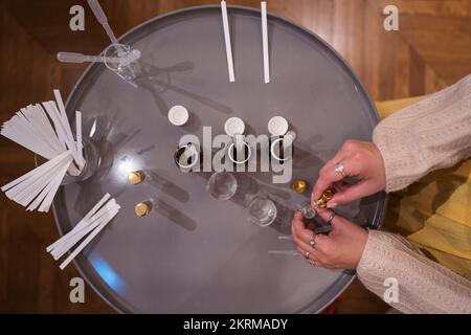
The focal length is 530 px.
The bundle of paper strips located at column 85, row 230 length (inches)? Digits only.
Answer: 5.7
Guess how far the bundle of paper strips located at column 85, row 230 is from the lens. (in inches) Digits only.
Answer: 35.2
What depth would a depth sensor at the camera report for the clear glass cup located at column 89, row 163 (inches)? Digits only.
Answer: 34.8
